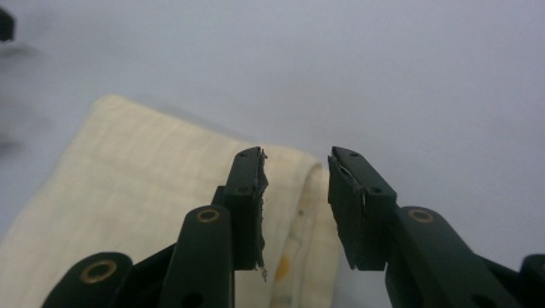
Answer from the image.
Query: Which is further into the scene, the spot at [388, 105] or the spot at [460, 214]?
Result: The spot at [388, 105]
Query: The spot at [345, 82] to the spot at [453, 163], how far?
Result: Approximately 73 mm
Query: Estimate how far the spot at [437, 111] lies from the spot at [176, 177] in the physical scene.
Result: Approximately 148 mm
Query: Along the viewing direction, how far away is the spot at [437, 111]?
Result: Approximately 155 mm
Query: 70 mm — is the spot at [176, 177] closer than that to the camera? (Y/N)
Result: N
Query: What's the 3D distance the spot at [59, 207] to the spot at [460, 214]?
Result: Approximately 203 mm
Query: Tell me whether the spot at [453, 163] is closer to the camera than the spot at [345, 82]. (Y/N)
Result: Y
